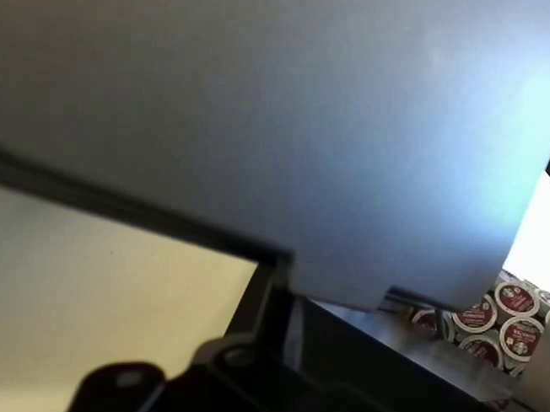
How far does the spot at (93, 346) lie from the point of view of this shot? Roughly is fine. Tell me briefly. -> 40 cm.
What is the distance between the camera and the spot at (44, 278)? Roughly is fine. Tell me briefly. -> Around 36 cm.
which one closer to camera, the spot at (354, 359) or the spot at (216, 358)? Tell me briefly. -> Should be the spot at (216, 358).
So how much further back is the spot at (242, 313) than the spot at (302, 396), then? Roughly is fine. Tell me briefly. -> It's 39 cm farther away.
